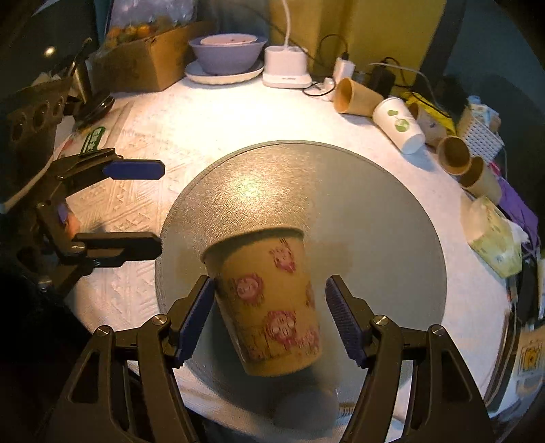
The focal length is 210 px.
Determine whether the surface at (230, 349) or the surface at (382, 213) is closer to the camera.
The surface at (230, 349).

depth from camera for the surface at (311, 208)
Approx. 212 mm.

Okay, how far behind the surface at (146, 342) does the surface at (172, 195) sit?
Approx. 155 mm.

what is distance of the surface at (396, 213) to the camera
Approx. 217 mm.

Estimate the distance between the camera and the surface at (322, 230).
Approx. 200 mm.

